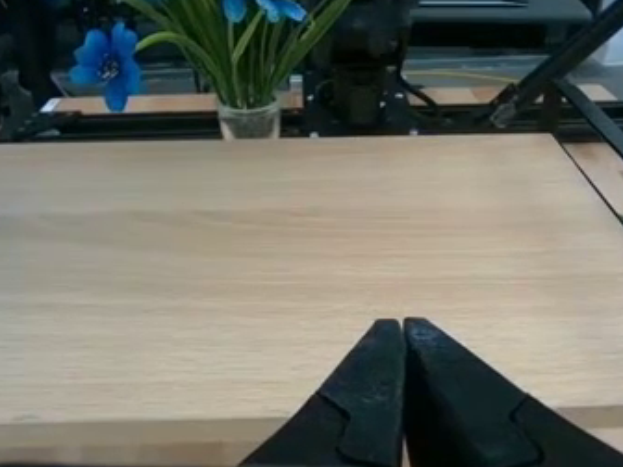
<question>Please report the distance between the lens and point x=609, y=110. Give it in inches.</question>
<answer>27.8</answer>
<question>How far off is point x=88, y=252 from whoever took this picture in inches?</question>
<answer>10.1</answer>
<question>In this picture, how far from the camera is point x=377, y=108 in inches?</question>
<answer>25.6</answer>
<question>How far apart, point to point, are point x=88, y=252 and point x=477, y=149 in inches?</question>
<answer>8.3</answer>
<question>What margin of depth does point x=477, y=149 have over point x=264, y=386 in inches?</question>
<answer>5.5</answer>
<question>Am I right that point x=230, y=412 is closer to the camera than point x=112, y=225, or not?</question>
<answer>Yep.</answer>
